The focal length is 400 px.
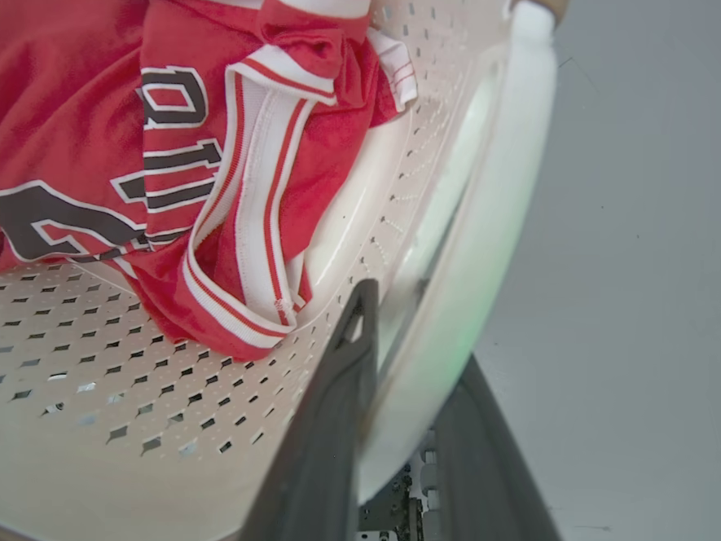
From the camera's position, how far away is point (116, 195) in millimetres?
205

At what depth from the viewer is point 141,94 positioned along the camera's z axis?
19.6cm

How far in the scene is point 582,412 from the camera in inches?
15.20

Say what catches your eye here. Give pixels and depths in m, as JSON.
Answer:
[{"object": "red jersey", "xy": [32, 100], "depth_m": 0.190}]

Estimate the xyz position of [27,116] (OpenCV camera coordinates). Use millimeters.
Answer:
(-154, -71, 191)

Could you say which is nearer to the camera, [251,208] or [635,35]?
[251,208]

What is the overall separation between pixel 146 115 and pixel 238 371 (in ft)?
0.448

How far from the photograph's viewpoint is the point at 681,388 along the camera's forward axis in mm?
374

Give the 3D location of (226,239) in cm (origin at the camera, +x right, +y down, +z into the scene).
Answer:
(-7.4, -1.7, 22.9)

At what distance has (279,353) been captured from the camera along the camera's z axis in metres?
0.233

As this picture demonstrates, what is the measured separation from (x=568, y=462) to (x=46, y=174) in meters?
0.472

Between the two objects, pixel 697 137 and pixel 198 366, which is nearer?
pixel 198 366

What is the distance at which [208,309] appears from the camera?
219 mm

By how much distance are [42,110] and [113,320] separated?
11.0 cm

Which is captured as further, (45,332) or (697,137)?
(697,137)

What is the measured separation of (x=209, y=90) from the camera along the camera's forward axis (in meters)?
0.202

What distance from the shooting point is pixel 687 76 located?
35.0 centimetres

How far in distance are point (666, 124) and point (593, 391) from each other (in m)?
0.269
